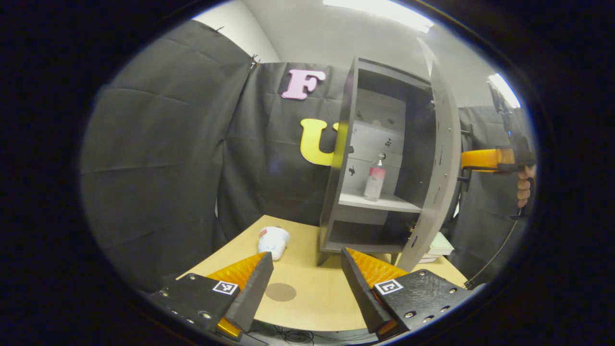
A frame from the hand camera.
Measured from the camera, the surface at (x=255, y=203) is 100.1 centimeters away.
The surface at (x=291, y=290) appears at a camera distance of 36.9 centimeters.
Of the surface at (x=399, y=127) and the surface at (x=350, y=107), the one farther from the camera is the surface at (x=399, y=127).
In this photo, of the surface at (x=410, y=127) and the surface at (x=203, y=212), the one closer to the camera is the surface at (x=410, y=127).
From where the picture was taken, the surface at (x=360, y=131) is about 73.6 centimeters away.
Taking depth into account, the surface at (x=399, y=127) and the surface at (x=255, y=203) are 105.6 centimeters apart.
